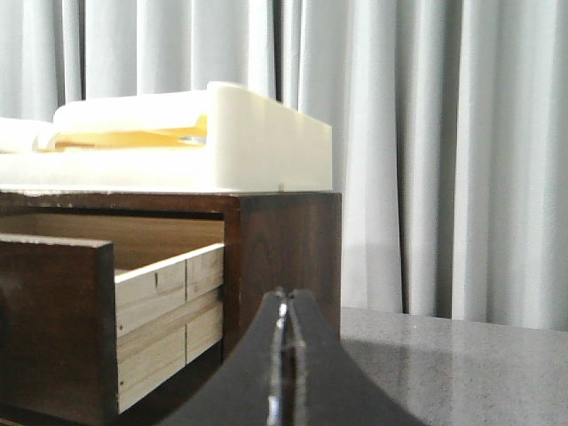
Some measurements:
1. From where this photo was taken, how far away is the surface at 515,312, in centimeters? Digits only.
72.0
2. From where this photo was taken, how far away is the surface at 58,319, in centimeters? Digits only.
18.7
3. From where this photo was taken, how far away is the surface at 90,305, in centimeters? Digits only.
18.0
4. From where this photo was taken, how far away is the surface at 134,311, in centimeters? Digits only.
20.1
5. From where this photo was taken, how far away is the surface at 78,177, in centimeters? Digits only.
33.8
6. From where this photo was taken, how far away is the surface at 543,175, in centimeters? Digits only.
68.4
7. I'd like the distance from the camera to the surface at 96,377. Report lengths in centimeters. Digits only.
18.3
